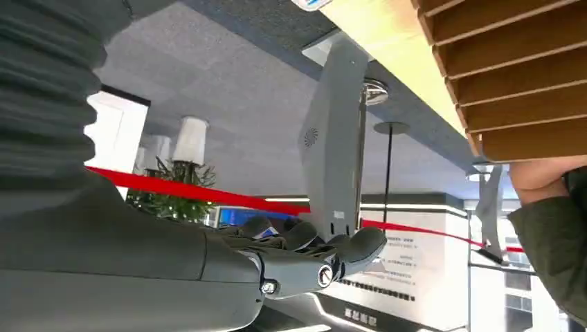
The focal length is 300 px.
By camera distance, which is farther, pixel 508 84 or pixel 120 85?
pixel 120 85

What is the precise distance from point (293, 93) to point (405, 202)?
3.680 meters

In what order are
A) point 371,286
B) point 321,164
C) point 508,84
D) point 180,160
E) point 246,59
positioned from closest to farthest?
point 508,84 < point 321,164 < point 246,59 < point 180,160 < point 371,286

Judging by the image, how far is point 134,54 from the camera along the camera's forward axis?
1.868m

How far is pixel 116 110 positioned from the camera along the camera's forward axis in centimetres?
247.3

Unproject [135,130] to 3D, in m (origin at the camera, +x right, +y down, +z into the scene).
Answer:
(-1.375, -0.326, 2.580)

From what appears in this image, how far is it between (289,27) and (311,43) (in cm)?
14.8

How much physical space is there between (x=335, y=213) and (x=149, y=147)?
3.076 m

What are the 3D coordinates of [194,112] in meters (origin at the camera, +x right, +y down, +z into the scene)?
(-0.908, -0.510, 2.737)

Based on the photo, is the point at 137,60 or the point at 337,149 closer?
the point at 337,149

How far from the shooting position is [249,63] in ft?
5.976

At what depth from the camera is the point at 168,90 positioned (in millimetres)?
2335

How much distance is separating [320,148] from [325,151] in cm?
4.6

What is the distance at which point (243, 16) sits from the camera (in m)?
1.400

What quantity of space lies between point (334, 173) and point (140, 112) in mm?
2041

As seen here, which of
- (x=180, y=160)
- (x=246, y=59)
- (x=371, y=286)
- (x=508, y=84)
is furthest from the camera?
(x=371, y=286)

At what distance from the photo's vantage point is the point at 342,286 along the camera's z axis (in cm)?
555.3

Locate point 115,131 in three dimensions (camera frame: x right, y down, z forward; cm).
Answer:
(-148.5, -30.8, 247.9)

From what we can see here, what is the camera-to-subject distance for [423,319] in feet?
14.056

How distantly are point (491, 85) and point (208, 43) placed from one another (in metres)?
1.702

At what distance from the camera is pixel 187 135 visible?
2.844 metres

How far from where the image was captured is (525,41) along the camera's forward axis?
17.2cm
